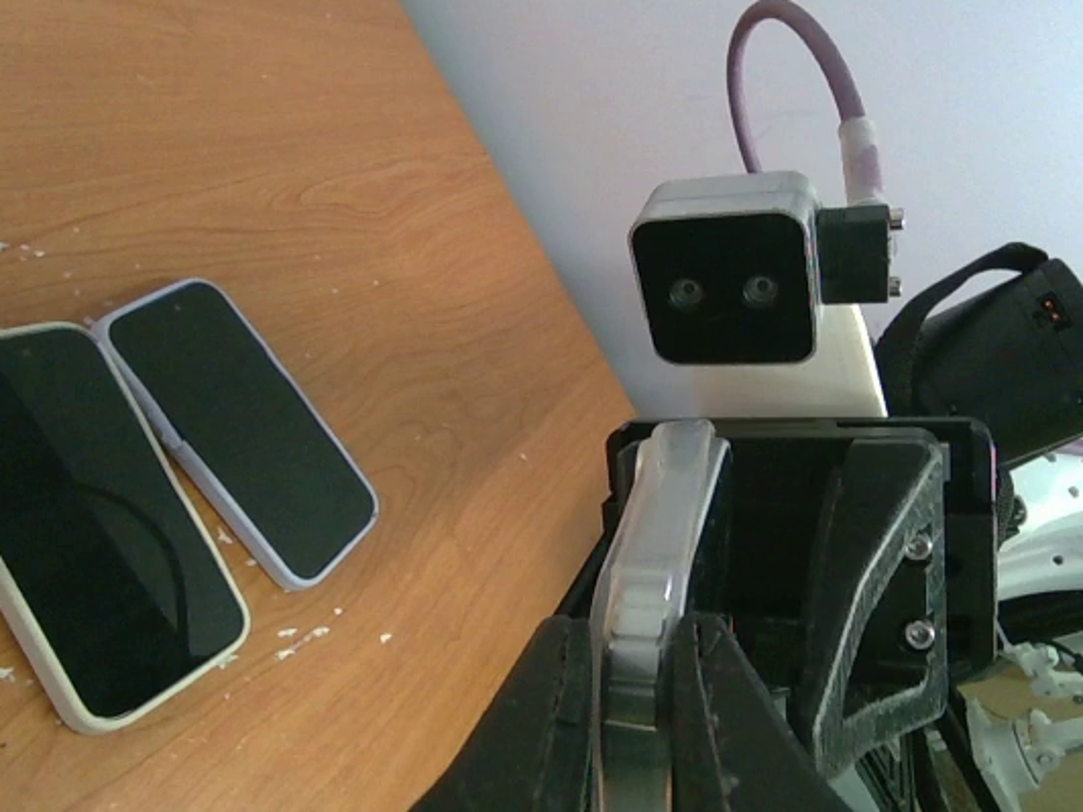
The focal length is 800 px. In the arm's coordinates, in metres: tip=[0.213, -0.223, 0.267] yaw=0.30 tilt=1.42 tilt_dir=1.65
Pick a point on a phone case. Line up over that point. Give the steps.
Phone case: at (62, 682)
Going straight down, the gripper lands at: (629, 666)
Gap right in the picture ≈ 0.023 m (as if seen from straight overhead; perspective puts the point's pixel left of the landing spot)
Gap up in the picture ≈ 0.086 m
Picture right, in the arm's axes = (cos(yaw), sin(yaw)) = (cos(0.30), sin(0.30)) = (0.955, 0.296)
Picture up, in the arm's axes = (-sin(yaw), cos(yaw)) = (-0.296, 0.955)
Move = gap right · picture right + gap up · picture up = 0.023 · (0.955, 0.296) + 0.086 · (-0.296, 0.955) = (-0.003, 0.089) m
New position = tip + move = (0.213, -0.223) + (-0.003, 0.089) = (0.210, -0.134) m
Distance to move = √((-0.003)² + 0.089²) = 0.089 m
Already lined up (within 0.02 m)? 0.089 ≥ 0.02, so no
